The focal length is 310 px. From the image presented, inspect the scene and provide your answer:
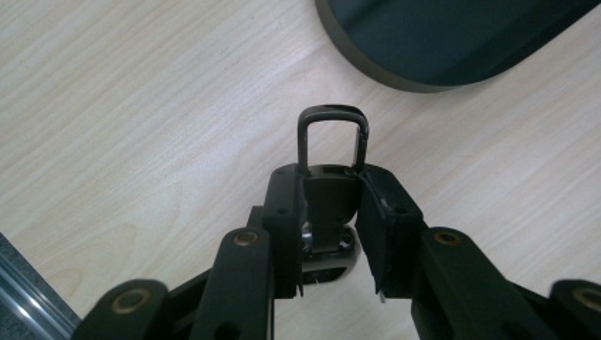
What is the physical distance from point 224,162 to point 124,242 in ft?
0.286

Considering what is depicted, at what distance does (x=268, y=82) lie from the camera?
0.198 meters

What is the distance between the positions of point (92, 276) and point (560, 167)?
0.329m

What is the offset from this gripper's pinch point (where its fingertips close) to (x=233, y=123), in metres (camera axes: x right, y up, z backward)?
(-0.054, 0.038, -0.087)

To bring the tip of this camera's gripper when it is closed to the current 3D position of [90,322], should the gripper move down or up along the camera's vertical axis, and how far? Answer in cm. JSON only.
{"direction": "down", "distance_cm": 1.8}

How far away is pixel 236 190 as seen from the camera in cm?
20.4

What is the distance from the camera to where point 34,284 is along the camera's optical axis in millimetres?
208

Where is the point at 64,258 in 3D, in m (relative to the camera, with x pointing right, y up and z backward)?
(-0.158, -0.059, -0.204)

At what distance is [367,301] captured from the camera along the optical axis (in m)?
0.215

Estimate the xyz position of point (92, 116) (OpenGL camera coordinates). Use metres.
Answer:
(-0.134, 0.034, -0.197)

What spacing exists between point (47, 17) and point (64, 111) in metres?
0.058

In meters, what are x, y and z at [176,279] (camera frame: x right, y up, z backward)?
(-0.085, -0.075, -0.209)

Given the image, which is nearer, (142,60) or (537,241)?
(142,60)

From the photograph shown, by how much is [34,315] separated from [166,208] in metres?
0.117

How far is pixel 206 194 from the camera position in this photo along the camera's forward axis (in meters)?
0.204

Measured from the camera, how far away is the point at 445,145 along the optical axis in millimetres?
207

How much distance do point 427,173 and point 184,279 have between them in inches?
7.08

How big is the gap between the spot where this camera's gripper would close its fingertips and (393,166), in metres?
0.107

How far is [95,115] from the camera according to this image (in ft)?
0.645

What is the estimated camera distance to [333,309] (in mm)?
215

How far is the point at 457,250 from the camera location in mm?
67

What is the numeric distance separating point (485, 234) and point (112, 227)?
25.5 cm

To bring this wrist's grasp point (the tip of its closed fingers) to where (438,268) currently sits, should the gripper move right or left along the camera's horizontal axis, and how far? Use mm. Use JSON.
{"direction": "right", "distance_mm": 18}
